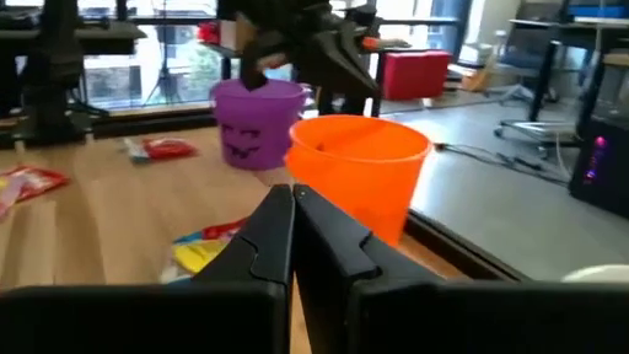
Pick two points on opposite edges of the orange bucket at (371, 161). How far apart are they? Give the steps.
Actual span ≈ 12.3 cm
Edges: (290, 149), (413, 190)
Span in the image = √((413 - 290)² + (190 - 149)²) = 130 px
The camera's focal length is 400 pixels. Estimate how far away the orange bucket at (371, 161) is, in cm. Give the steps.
Depth = focal length × actual span / span in the image = 400 × 12.3 / 130 = 37.8 cm
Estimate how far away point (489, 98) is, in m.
4.526
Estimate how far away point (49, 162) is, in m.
0.607
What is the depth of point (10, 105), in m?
1.035
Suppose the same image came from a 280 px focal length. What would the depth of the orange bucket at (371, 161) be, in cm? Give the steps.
Depth = focal length × actual span / span in the image = 280 × 12.3 / 130 = 26.5 cm
